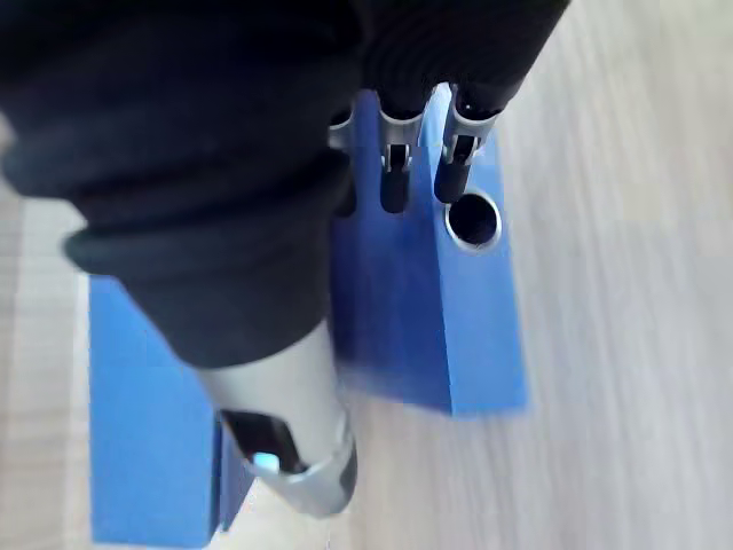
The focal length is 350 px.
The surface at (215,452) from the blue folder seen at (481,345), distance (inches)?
4.5
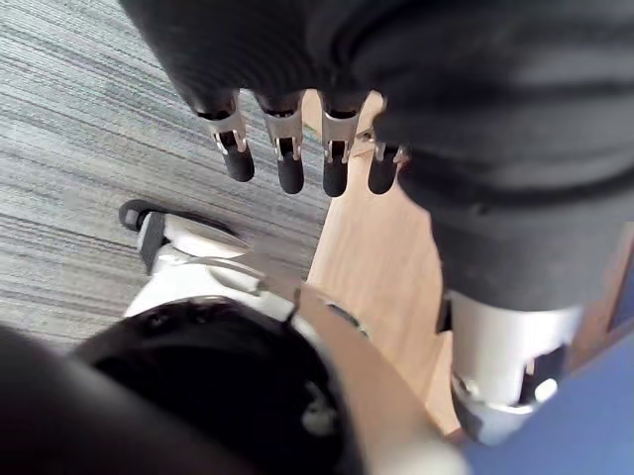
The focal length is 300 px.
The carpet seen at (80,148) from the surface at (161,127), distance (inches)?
5.1
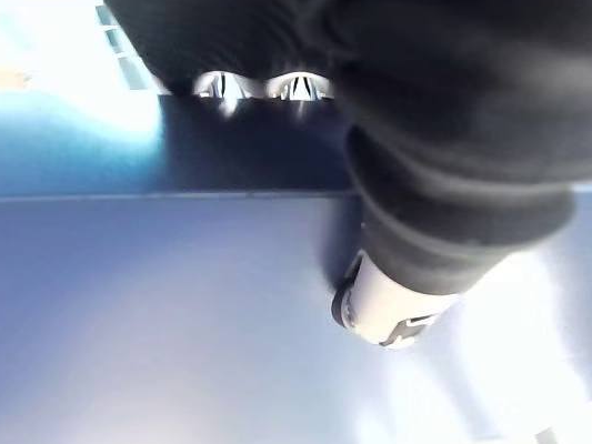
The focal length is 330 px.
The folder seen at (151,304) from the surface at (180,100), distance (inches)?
2.1
